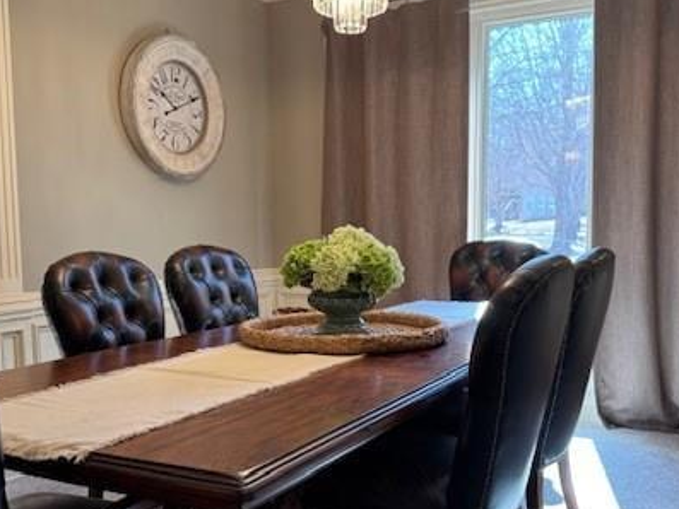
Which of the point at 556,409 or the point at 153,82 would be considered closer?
the point at 556,409

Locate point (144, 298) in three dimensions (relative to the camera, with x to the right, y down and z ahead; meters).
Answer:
(-0.67, 0.15, 2.68)

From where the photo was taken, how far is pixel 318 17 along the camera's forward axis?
4.70 m

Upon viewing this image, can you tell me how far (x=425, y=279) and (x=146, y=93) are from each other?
1.75m

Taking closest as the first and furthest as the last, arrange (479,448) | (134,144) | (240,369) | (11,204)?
1. (479,448)
2. (240,369)
3. (11,204)
4. (134,144)

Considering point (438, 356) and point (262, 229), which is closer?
point (438, 356)

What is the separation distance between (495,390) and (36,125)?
8.47 feet

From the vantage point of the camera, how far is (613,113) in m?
3.79

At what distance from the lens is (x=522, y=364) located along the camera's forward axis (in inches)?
66.7

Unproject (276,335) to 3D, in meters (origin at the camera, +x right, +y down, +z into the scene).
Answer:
(-0.19, 0.24, 2.29)

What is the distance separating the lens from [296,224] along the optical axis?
4861 millimetres

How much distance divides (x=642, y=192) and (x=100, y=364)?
2703 mm

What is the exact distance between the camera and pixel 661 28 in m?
3.69

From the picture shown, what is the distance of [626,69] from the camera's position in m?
3.75

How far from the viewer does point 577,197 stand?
4.07m

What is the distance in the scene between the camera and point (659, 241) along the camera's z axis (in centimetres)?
372

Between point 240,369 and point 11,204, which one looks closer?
point 240,369

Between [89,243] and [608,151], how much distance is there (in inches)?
99.5

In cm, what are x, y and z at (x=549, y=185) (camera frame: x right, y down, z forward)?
(111, -36, 415)

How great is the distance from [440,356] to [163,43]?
99.9 inches

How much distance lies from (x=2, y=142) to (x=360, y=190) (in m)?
1.97

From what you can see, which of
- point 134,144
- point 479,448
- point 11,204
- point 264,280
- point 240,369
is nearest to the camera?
point 479,448

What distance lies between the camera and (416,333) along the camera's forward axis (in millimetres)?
2291
